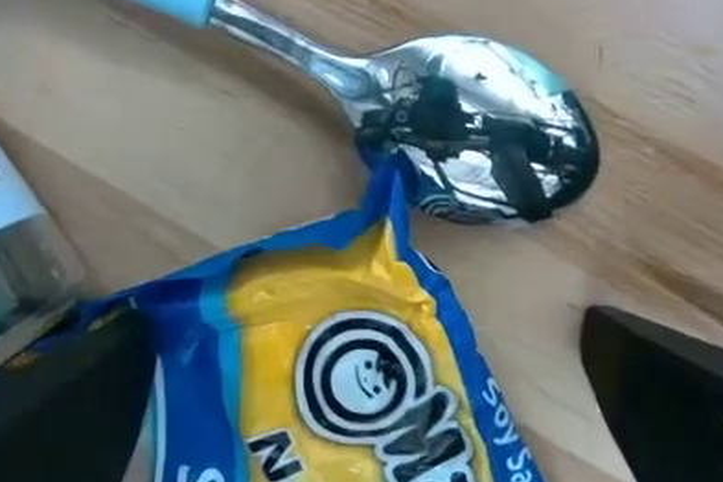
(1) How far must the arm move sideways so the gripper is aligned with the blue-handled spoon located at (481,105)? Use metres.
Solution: 0.013 metres to the right.
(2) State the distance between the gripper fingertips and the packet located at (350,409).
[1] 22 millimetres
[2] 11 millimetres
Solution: 1
